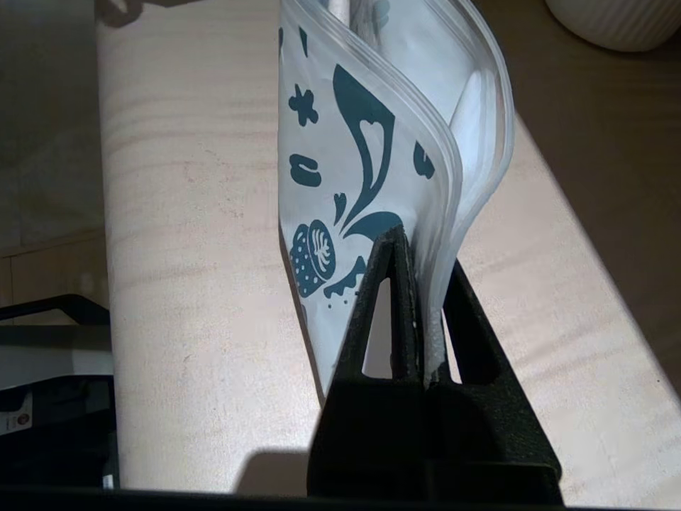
What depth does the camera see the spot at (582,172) at, in cm? Roughly is fine. Answer: 22cm.
How far do you reckon the spot at (649,472) is from the spot at (643,87), in cm? Roughly is fine. Answer: 22cm.
what is distance of the spot at (571,269) to the camera
I need it in cm. Roughly is fine. Answer: 20cm.
What depth would a depth sensor at the camera report for the spot at (643,87), in cm? Roughly is fine. Answer: 26cm.
Next, the distance between the spot at (96,164) and the spot at (571,269). I need it in cm. Roughly is fine. Answer: 117cm.
camera to the spot at (96,164) distance pls
I need it in cm. Roughly is fine. Answer: 113cm.
